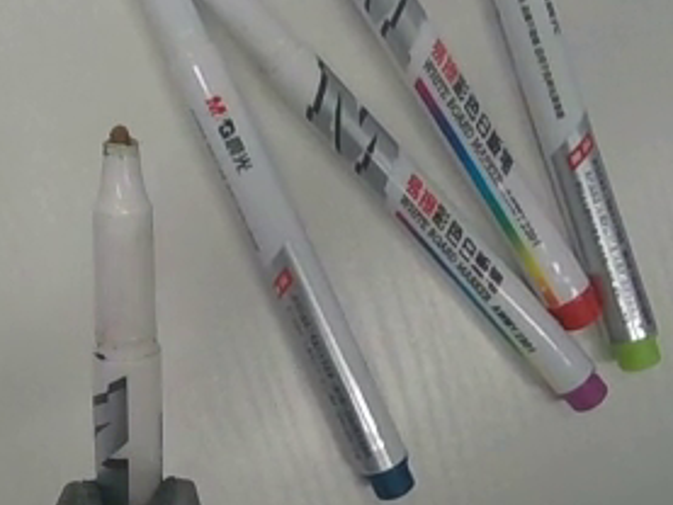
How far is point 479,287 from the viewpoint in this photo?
0.200 metres

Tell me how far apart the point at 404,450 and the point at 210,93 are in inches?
3.27

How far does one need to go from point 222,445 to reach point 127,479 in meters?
0.063

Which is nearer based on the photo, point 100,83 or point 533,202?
point 100,83

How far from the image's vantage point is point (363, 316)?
0.657 ft

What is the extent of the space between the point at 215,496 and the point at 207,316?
38 millimetres

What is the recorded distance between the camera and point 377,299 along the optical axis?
201 millimetres

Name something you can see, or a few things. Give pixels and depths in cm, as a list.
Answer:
- white pen (122, 299): 12.5 cm

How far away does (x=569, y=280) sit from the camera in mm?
205

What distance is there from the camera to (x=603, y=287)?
210 millimetres

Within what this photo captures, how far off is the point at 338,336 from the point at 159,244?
0.040 meters

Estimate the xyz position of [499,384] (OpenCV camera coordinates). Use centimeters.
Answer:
(3.5, 2.9, 21.2)

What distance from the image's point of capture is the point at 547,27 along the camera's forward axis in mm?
200

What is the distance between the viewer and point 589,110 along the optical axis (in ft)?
0.699

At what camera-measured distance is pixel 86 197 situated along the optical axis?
0.591 ft

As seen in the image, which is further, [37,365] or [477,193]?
[477,193]

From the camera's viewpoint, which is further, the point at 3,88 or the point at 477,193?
the point at 477,193

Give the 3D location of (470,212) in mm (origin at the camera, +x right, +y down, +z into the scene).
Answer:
(27, -8, 205)
